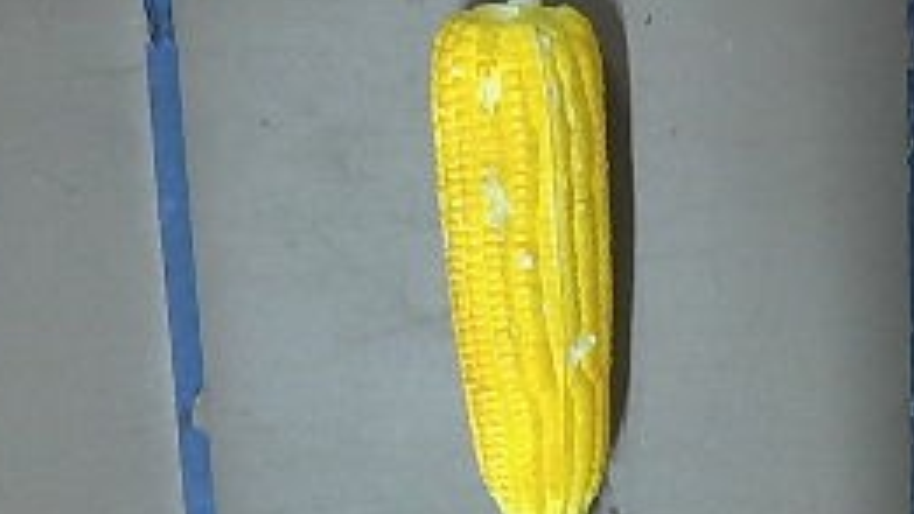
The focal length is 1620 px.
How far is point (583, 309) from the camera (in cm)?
48.2
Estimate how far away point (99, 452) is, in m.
0.536
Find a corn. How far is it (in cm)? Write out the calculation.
Pixel: (527, 284)
Edge pixels: (449, 298), (616, 287)
Apparent size = sqrt((616 - 449)^2 + (298 - 287)^2) = 167 px
True size: about 5.0 cm
Distance = focal length * true size / apparent size = 1620 * 5.0 / 167 = 48.5 cm
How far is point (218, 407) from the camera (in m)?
0.532
